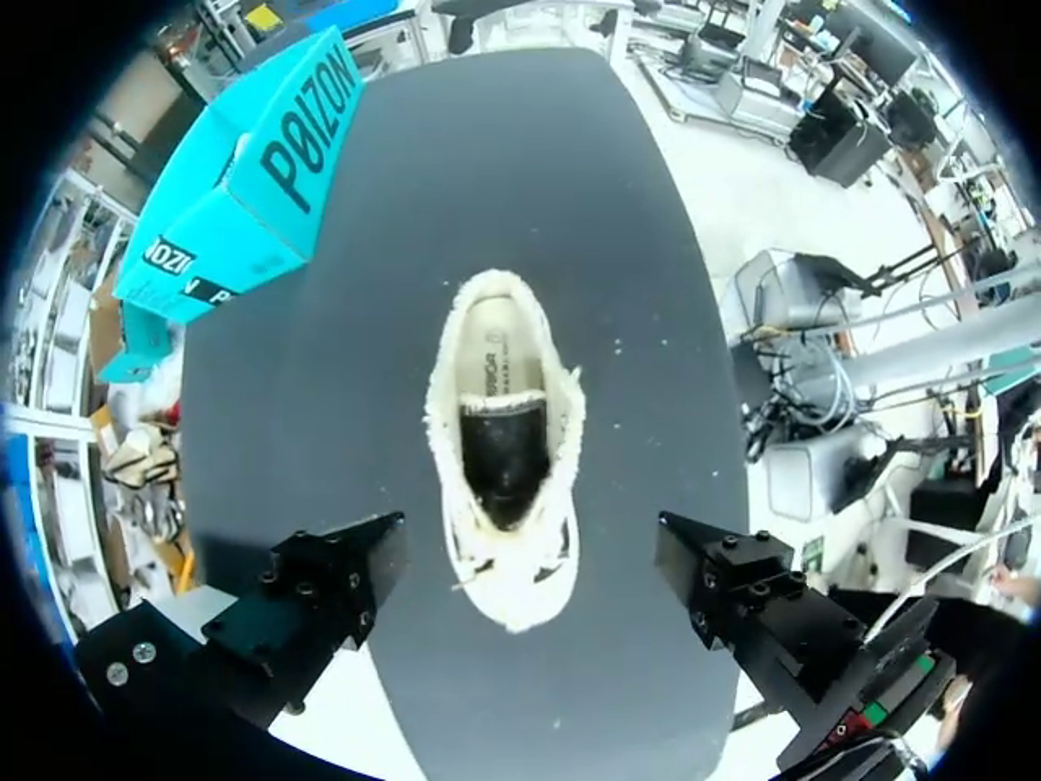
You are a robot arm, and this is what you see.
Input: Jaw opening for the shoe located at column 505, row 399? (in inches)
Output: 3.1
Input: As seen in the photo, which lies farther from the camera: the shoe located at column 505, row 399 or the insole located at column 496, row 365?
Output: insole
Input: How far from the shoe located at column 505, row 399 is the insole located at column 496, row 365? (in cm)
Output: 5.5
